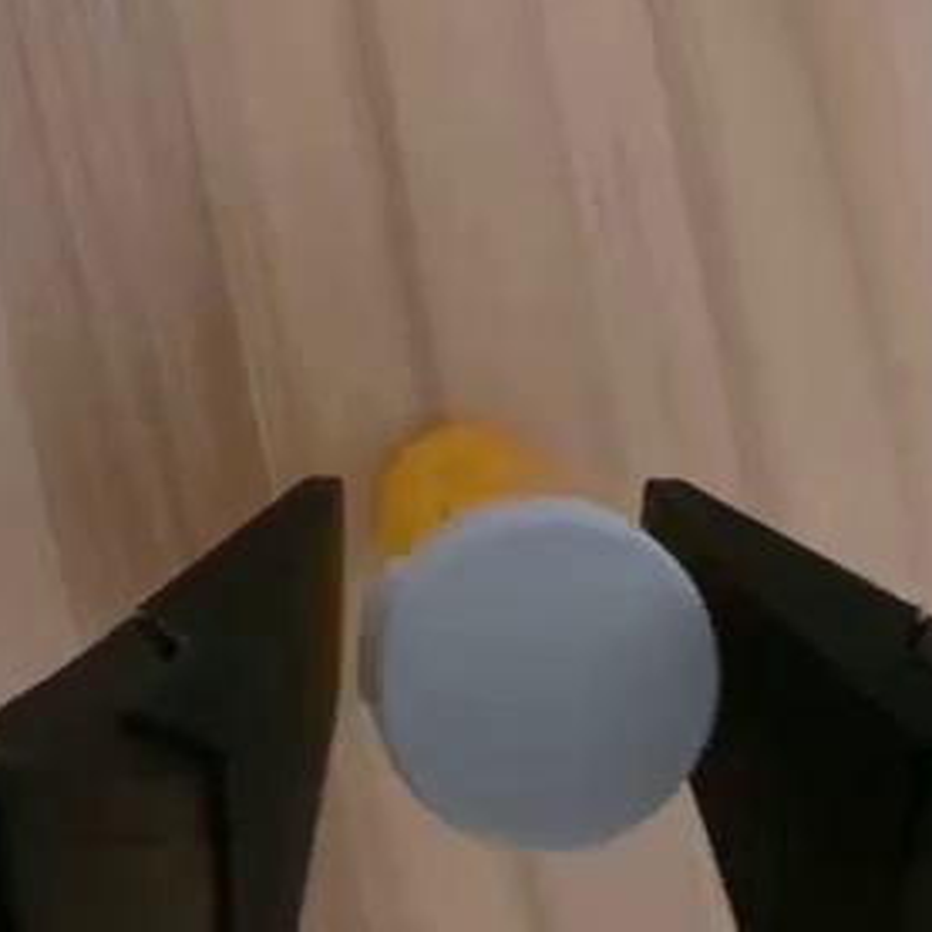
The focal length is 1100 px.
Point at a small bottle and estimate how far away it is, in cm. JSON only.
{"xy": [536, 664], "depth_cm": 8.2}
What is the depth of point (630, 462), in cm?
14.8
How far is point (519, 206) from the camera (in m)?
0.14
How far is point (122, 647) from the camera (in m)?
0.07
